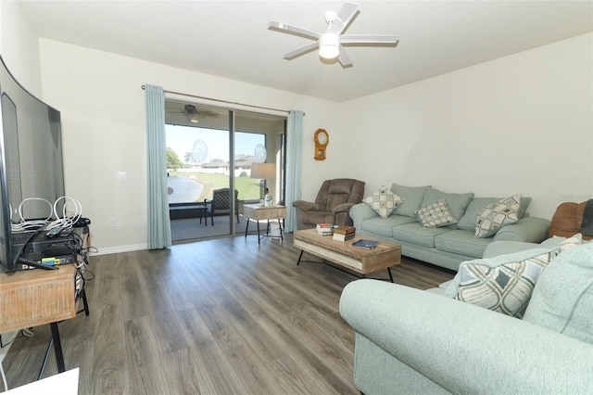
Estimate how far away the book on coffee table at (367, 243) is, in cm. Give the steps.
Edges: (353, 242), (377, 245)
True size ≈ 25.6 cm
Size in the image = √((377 − 353)² + (245 − 242)²) = 24 px
Focal length ≈ 270 px
Depth = focal length × true size / size in the image = 270 × 25.6 / 24 = 288.0 cm
